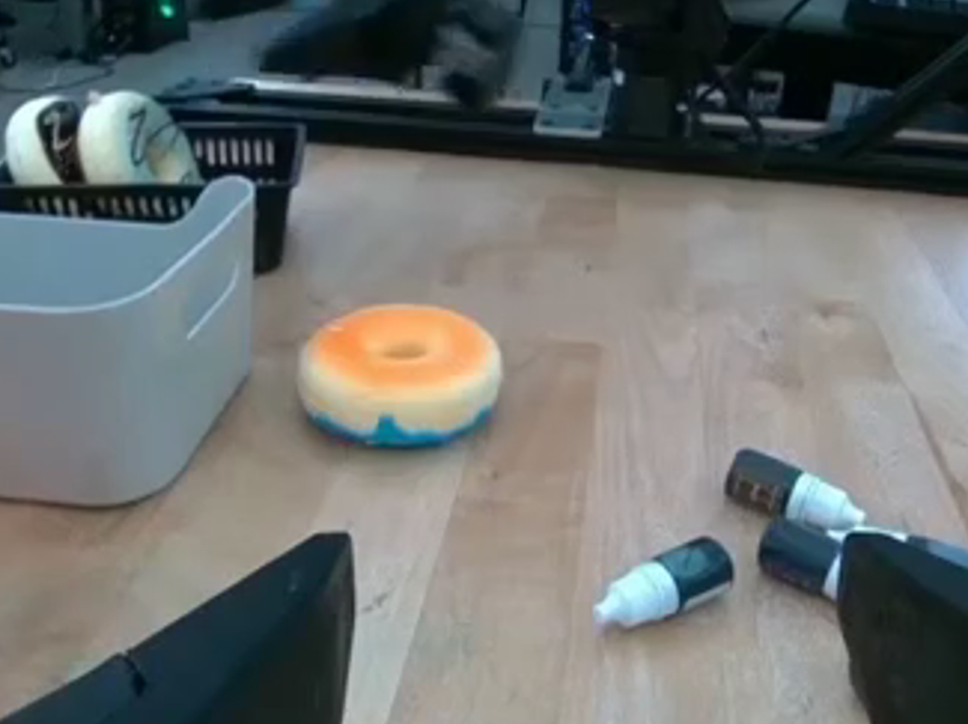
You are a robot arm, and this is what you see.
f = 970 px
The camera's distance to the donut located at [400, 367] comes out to 374 millimetres.
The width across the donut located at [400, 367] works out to 80 millimetres.
